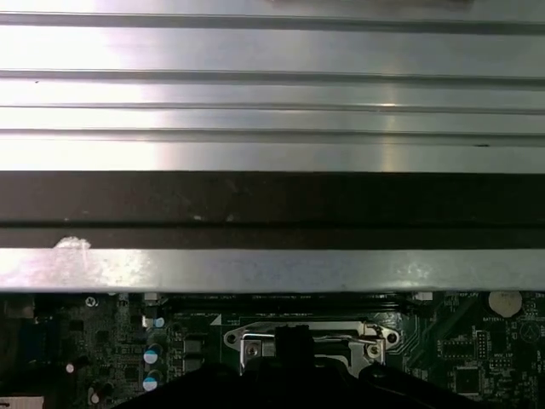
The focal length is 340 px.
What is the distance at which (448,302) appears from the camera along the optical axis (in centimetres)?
20.1

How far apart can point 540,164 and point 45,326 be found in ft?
1.095

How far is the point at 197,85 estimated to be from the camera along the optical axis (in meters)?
0.226

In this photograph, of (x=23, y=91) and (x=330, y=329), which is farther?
(x=23, y=91)

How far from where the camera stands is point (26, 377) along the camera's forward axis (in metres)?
0.179

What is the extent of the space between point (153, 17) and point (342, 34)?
0.424ft

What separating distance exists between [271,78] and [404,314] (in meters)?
0.173

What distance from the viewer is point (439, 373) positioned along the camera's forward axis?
0.198m

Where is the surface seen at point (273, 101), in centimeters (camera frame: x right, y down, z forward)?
(0.2, -7.1, 22.7)

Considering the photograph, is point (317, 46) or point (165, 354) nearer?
point (165, 354)

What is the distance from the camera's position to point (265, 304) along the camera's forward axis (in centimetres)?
19.6

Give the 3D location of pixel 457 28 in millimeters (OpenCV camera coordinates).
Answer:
(131, -126, 234)

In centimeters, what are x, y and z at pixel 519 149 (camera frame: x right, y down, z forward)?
(17.4, -4.1, 23.3)

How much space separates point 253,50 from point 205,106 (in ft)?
0.164

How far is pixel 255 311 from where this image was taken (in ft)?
0.643

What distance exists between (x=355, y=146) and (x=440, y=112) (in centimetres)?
6.4

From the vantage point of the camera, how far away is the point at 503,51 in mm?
232

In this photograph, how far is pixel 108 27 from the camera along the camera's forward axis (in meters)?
0.225

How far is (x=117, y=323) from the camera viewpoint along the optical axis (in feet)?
0.641

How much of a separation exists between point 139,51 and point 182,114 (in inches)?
2.03

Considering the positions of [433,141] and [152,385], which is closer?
[152,385]
